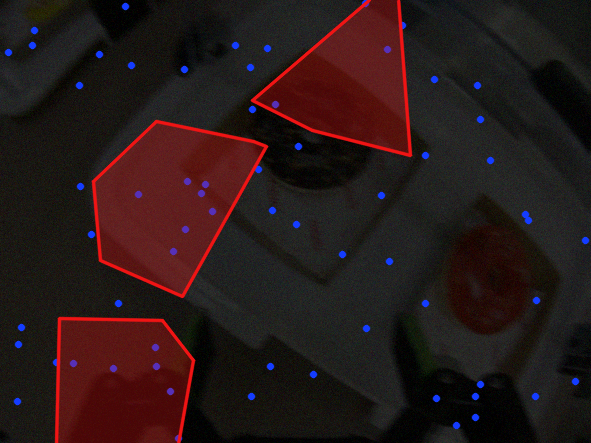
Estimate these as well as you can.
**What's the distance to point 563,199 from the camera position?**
Roughly 29.2 cm.

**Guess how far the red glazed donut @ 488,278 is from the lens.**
Roughly 24.4 cm.

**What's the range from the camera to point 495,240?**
Roughly 23.4 cm.

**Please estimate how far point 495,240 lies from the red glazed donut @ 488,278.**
Roughly 3.3 cm.

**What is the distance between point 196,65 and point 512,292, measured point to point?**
Roughly 30.7 cm.

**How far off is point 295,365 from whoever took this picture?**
Roughly 24.0 cm.

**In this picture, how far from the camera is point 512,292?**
Roughly 23.1 cm.

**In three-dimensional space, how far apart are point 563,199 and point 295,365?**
Roughly 33.8 cm.

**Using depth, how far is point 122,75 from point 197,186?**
Roughly 14.5 cm.

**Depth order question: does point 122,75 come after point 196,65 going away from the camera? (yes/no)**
Yes.

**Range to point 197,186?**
Roughly 23.8 cm.

